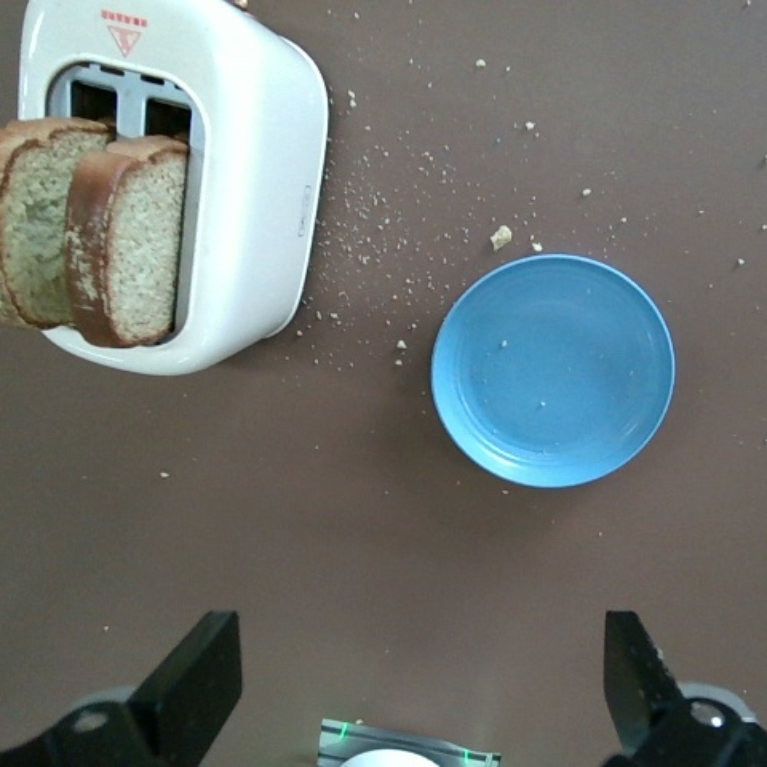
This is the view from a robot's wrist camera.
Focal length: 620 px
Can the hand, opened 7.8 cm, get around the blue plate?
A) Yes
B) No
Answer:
B) No
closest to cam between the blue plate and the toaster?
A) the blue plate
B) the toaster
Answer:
B) the toaster
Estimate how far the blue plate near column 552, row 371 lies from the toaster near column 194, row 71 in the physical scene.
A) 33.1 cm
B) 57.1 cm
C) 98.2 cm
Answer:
A) 33.1 cm
